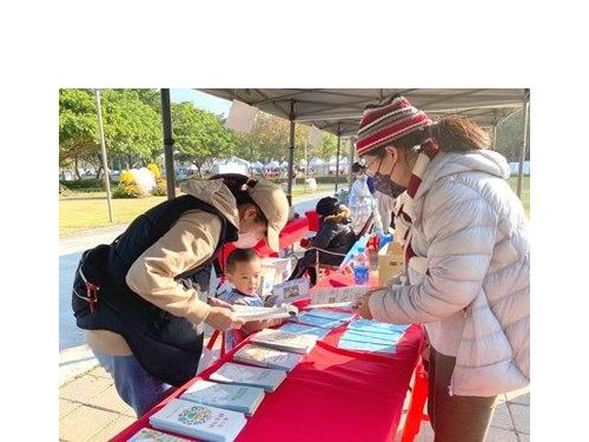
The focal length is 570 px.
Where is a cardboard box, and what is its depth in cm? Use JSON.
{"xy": [390, 262], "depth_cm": 274.5}
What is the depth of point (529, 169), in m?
1.604
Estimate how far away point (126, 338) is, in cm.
179.2
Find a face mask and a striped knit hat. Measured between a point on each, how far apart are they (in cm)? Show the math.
Face mask: pixel (388, 183), depth ≈ 175.8 cm
Striped knit hat: pixel (388, 123), depth ≈ 162.6 cm
Offset across the image ≈ 16.5 cm
Depth offset = 175.8 − 162.6 = 13.2 cm
Total distance = √(offset across the image² + depth offset²) = √(16.5² + 13.2²) = 21.1 cm
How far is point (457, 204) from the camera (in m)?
1.461
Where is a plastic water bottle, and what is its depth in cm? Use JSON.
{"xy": [361, 268], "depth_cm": 291.2}
